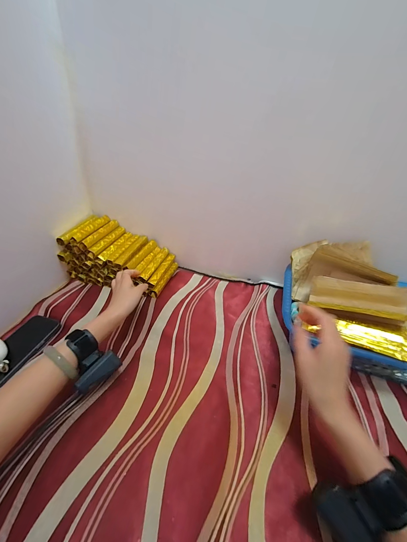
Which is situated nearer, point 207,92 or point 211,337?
point 211,337

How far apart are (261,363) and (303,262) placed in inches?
10.26

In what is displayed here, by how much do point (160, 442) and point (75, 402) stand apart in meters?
0.151

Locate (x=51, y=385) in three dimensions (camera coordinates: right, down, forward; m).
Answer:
(-0.206, 0.155, 0.309)

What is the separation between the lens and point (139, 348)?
44.7 centimetres

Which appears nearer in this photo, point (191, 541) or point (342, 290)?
point (191, 541)

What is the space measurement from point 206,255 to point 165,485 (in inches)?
20.75

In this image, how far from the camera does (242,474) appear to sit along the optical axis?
0.296 m

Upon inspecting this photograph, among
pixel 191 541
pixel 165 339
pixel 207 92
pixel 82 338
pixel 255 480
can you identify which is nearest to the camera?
pixel 191 541

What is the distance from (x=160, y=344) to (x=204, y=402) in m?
0.140

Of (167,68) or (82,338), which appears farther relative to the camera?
(167,68)

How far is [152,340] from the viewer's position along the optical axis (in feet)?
1.520

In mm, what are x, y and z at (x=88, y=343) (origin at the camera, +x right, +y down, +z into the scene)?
(-178, 113, 354)

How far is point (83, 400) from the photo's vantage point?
1.198ft

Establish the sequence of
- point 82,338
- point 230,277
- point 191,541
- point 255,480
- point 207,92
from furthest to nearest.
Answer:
point 207,92 → point 230,277 → point 82,338 → point 255,480 → point 191,541

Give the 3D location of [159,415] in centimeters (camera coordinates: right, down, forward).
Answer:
(-6.9, 22.5, 35.5)

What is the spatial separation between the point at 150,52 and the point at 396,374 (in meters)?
1.094

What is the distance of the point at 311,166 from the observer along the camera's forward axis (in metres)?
0.946

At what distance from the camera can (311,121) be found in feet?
2.928

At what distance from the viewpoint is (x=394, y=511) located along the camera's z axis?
0.717 feet

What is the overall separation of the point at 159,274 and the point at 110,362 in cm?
24.7

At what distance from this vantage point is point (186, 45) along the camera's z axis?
79.2 centimetres

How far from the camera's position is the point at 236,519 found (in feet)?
0.864
